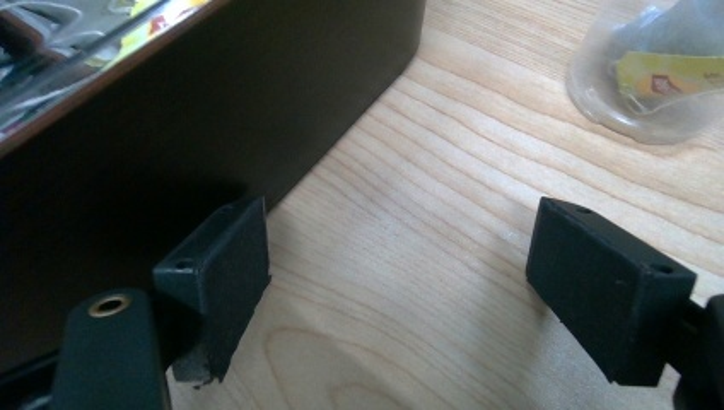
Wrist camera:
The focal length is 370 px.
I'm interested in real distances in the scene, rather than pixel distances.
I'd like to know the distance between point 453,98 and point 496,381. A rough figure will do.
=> 94mm
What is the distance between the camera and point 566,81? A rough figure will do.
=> 138mm
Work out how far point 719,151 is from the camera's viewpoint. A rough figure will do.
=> 122mm
